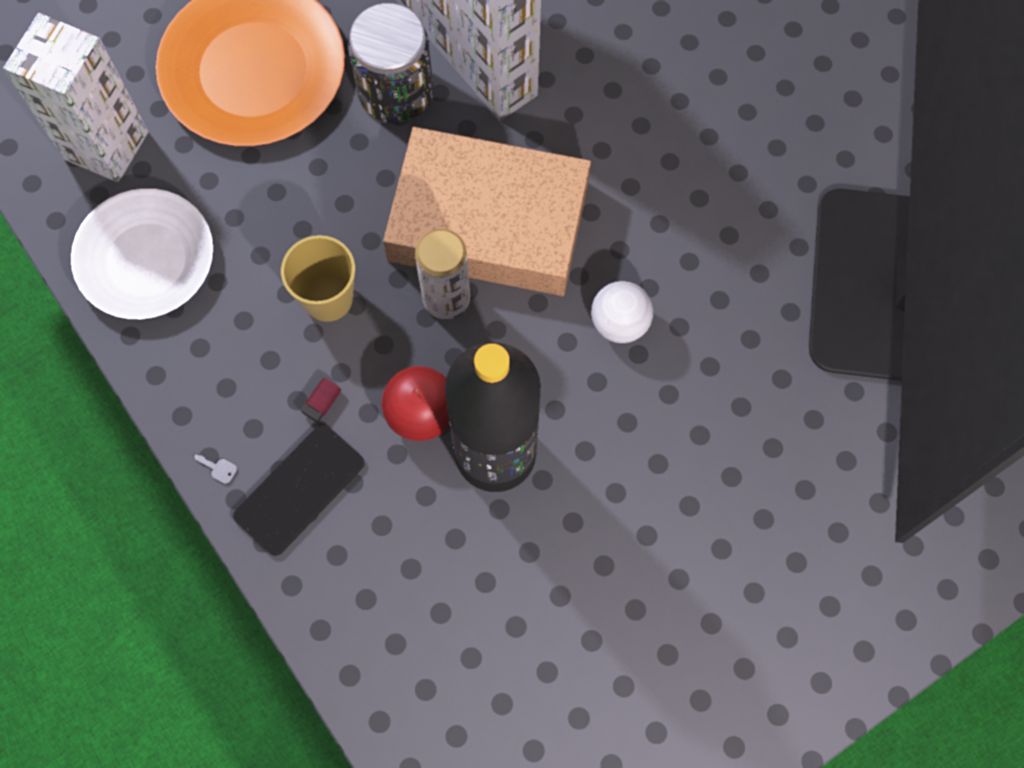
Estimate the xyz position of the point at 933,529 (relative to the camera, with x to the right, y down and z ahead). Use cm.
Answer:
(44.6, 15.4, 147.5)

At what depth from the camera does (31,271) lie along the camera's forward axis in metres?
2.251

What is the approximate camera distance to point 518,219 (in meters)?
1.521

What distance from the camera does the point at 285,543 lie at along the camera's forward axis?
1.462 metres

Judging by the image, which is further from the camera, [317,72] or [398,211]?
[317,72]

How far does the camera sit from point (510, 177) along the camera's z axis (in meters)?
1.536

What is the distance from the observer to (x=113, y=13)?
65.50 inches

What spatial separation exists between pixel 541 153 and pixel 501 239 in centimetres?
11.2

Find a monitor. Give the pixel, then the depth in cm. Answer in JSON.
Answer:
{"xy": [940, 264], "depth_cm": 133.2}

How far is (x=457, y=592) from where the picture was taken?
1455 millimetres

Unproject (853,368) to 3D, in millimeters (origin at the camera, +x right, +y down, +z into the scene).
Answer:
(372, -17, 1519)

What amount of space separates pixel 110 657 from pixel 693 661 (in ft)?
3.320

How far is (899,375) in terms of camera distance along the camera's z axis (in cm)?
151.7

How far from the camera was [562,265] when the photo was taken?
1.505m

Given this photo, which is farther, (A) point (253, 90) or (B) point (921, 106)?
(A) point (253, 90)

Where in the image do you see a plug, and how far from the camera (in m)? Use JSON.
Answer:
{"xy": [321, 400], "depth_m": 1.498}

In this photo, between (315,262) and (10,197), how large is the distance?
37.2 cm

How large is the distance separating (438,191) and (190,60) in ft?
1.169

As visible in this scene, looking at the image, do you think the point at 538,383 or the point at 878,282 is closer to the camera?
the point at 538,383
